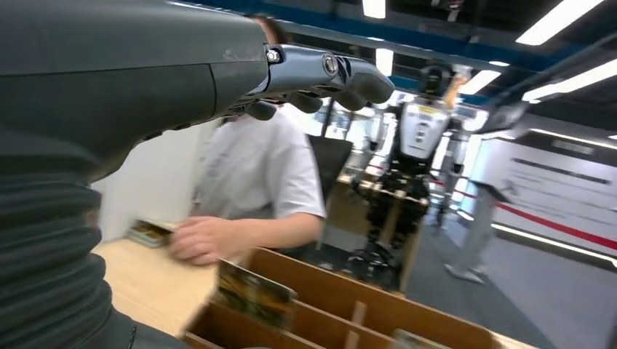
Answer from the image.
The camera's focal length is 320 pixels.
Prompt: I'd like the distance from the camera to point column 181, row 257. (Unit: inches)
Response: about 18.1in

